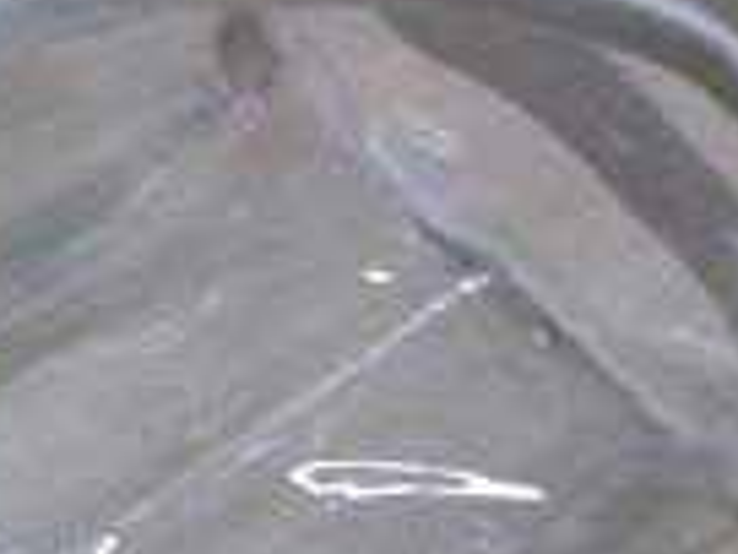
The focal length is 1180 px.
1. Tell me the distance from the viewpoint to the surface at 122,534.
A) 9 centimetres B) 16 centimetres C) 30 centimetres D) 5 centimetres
C
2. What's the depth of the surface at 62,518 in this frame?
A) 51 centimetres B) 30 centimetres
B
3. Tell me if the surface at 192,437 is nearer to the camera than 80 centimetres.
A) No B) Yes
B
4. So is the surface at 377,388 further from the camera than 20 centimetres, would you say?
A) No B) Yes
B
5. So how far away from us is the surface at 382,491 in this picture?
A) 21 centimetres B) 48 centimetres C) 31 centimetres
C
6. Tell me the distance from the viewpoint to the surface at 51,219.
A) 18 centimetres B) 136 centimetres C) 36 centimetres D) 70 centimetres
C
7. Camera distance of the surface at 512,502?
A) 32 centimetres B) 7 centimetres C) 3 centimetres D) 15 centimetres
A
